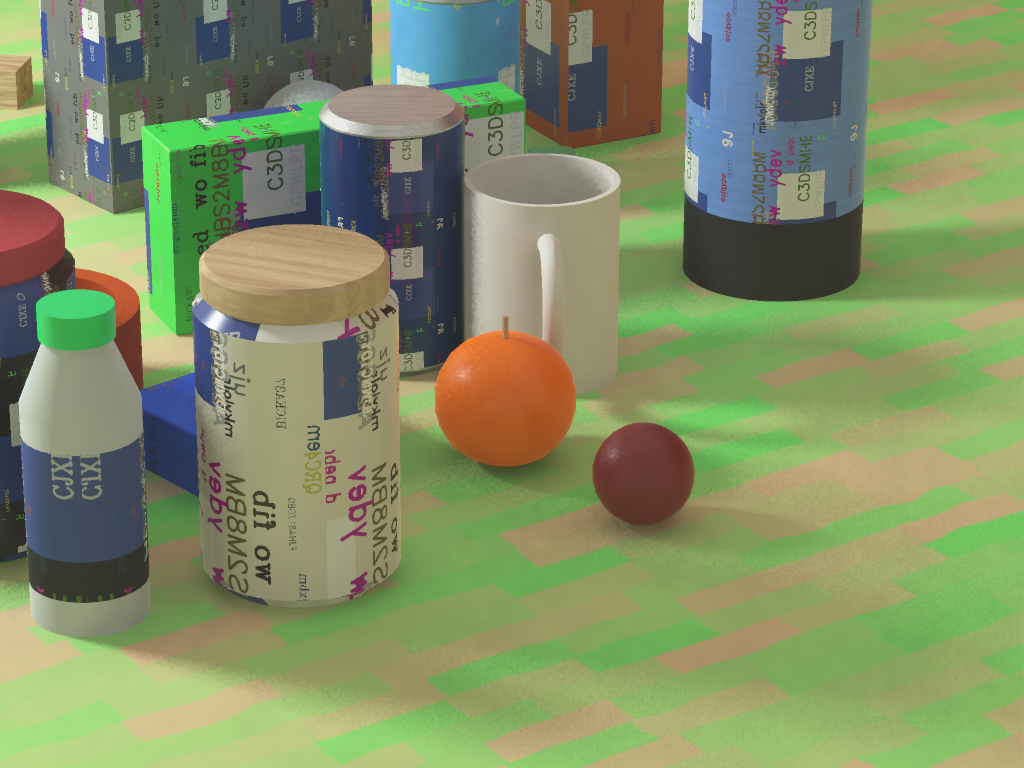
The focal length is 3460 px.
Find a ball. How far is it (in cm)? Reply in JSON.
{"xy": [643, 473], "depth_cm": 142.0}
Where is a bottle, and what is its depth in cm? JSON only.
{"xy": [83, 473], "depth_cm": 132.4}
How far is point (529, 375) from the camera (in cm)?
146.9
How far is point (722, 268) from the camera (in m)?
1.678
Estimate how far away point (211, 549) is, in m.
1.380
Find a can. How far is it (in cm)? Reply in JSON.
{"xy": [403, 204], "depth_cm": 155.2}
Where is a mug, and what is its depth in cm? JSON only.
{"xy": [546, 256], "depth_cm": 151.6}
